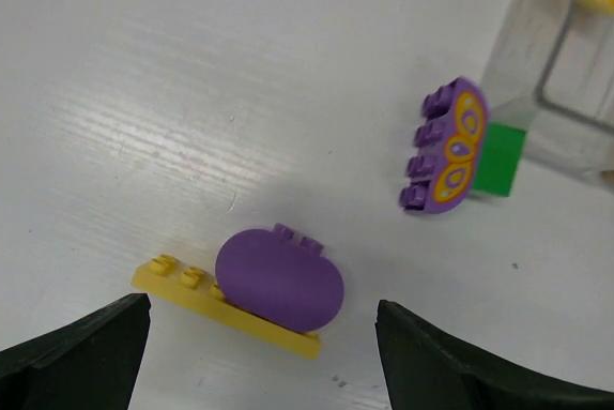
**Question:** Measure the yellow brick at 189,288 to the green lego at 504,143, straight line.
**Answer:** 16.1 cm.

**Question:** How much jaw opening does the green lego require?
**Answer:** 1.8 cm.

**Question:** length the green lego please
**Answer:** 3.2 cm.

